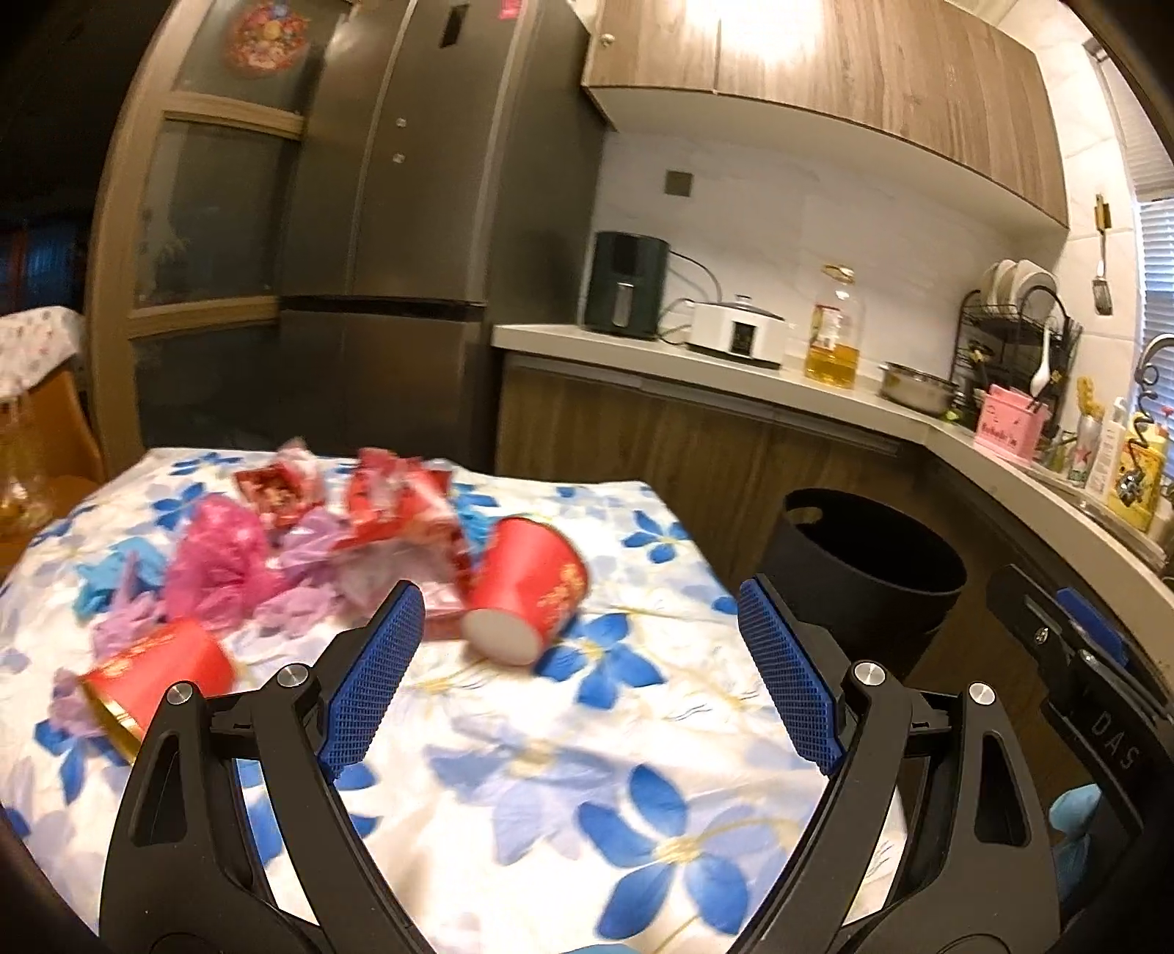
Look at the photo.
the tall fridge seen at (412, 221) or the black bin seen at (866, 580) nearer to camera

The black bin.

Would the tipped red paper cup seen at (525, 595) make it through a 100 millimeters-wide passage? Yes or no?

Yes.

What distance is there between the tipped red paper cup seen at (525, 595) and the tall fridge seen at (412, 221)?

912 millimeters.

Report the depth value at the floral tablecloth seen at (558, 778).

196 millimeters.

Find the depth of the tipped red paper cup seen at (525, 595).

254 millimeters.

